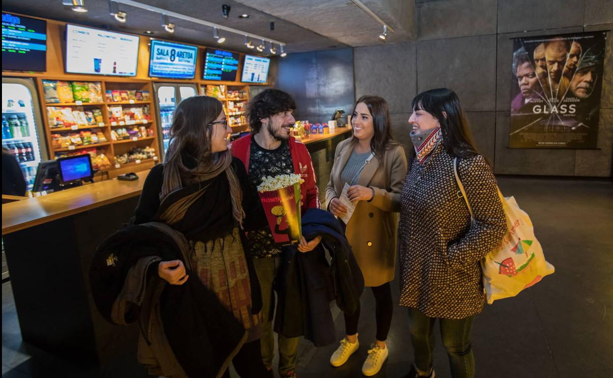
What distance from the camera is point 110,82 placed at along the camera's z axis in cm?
623

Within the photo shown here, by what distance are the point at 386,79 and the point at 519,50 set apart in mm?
2458

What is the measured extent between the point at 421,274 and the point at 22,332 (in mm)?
2813

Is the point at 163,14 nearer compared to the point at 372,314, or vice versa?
the point at 372,314

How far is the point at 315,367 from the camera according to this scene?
250 cm

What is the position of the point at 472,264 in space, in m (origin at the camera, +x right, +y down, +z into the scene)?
(0.74, 0.34, 1.80)

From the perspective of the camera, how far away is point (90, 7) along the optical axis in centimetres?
470

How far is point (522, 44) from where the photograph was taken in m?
7.16

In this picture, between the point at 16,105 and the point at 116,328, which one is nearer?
the point at 116,328

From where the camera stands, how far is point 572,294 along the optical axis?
10.8ft

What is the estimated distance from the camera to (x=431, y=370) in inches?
87.7

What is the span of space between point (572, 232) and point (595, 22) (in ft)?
13.8

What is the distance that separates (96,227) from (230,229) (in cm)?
123

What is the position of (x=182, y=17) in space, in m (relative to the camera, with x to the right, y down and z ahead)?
(-1.62, -2.24, 5.27)

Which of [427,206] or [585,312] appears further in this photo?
[585,312]

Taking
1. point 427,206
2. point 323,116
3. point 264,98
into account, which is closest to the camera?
point 427,206

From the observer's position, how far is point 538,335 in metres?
2.75

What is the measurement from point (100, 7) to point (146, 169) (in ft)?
8.61

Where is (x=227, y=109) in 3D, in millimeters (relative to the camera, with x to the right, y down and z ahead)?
(-1656, -1677, 8461)

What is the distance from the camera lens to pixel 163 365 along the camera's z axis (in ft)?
5.46

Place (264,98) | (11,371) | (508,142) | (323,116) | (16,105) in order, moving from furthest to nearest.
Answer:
(323,116)
(508,142)
(16,105)
(11,371)
(264,98)

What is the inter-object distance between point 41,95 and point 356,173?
15.0 feet

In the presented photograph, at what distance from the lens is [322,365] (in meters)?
2.52
